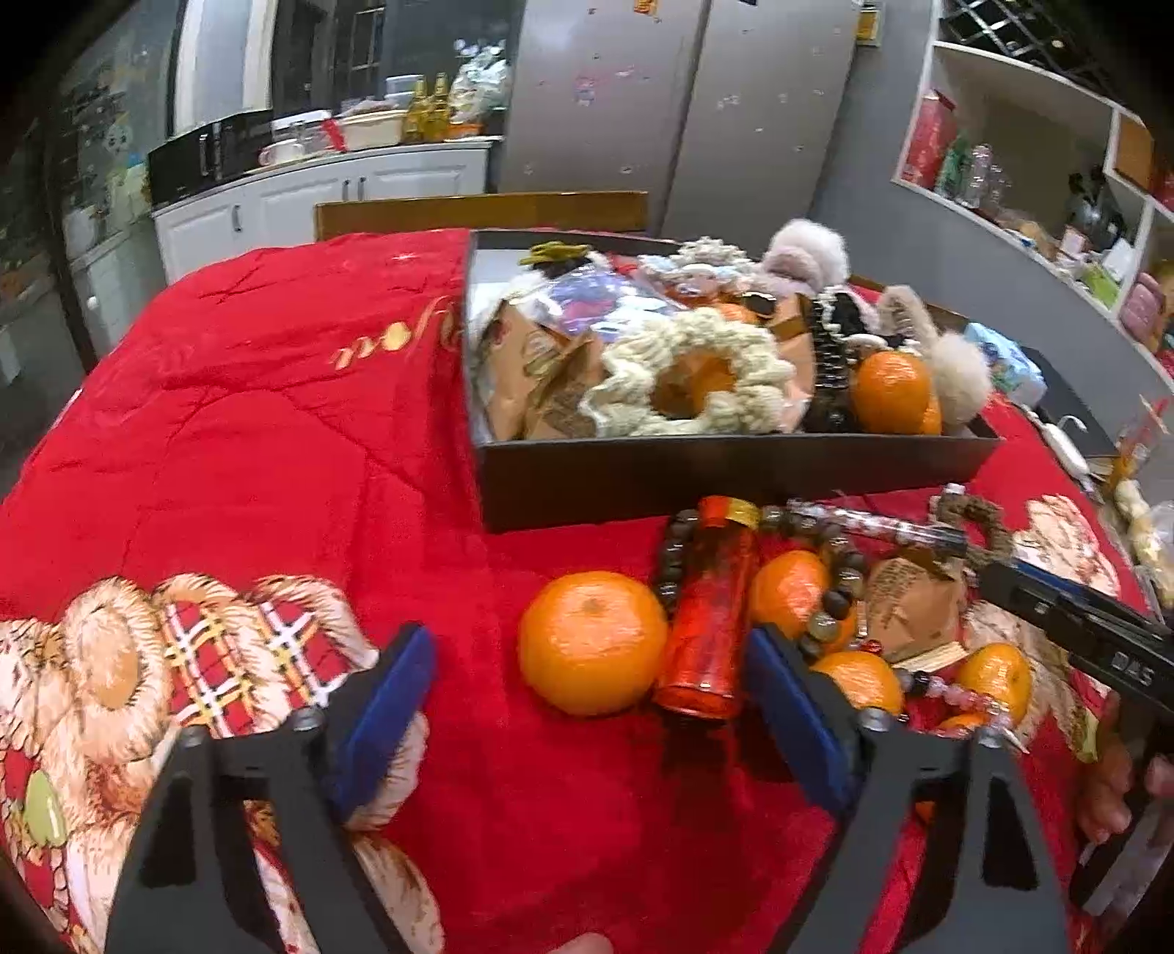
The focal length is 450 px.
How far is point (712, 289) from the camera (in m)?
0.213
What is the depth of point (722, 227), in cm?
106.1
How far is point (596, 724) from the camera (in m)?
0.111
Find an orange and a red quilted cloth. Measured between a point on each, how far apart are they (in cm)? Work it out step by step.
Orange: at (593, 634), depth ≈ 10.3 cm
Red quilted cloth: at (242, 442), depth ≈ 15.6 cm
Gap in the image plane ≈ 16.6 cm
Depth gap = 15.6 − 10.3 = 5.3 cm
Straight-line distance = √(gap in the image plane² + depth gap²) = √(16.6² + 5.3²) = 17.4 cm
